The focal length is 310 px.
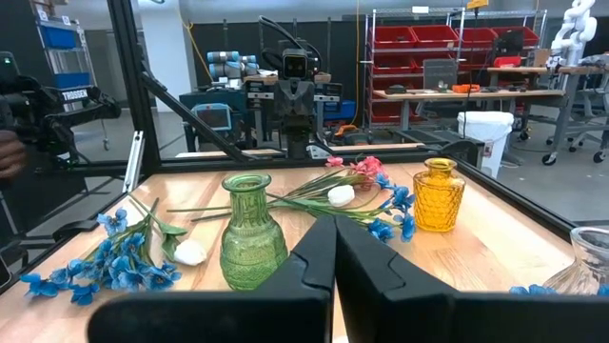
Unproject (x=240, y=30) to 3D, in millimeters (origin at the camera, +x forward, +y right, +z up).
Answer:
(4463, -958, 2070)

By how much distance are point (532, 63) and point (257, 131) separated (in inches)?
128.87

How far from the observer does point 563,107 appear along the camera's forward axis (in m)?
3.040

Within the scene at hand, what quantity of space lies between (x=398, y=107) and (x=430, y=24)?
1237mm

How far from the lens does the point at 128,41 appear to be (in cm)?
64.7

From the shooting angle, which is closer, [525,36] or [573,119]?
[573,119]

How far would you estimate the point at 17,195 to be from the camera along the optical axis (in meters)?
2.207

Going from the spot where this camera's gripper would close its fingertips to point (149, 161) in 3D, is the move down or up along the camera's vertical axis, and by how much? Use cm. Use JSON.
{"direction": "up", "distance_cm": 4.6}

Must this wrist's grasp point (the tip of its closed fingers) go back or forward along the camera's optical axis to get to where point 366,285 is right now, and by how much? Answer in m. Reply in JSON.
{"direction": "back", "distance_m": 0.042}

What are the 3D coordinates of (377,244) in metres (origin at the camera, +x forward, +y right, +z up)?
(0.079, 0.018, -0.018)

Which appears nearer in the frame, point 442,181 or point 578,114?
point 442,181

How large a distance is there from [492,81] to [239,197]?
4482mm

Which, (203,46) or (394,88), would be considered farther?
(203,46)

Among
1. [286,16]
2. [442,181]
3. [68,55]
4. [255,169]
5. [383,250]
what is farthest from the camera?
[286,16]

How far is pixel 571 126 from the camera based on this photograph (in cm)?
322.5

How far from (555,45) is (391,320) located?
3897mm

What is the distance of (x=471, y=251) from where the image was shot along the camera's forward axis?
40.9 cm

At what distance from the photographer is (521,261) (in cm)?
38.3

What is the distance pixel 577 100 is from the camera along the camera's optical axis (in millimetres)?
3311

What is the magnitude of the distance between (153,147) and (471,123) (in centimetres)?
265.8

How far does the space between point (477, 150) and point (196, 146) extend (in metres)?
2.606

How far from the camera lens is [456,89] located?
3314mm

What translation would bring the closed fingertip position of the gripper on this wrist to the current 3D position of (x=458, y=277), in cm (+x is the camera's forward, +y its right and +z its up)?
(25.0, 16.9, -10.4)

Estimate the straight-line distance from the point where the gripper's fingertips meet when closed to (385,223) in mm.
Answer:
347

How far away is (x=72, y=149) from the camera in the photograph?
749 millimetres

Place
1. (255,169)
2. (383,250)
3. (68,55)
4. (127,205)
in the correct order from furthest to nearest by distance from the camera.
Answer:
(68,55) > (255,169) > (127,205) > (383,250)

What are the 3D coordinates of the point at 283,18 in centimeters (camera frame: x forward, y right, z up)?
(451.6, -33.8, 227.7)
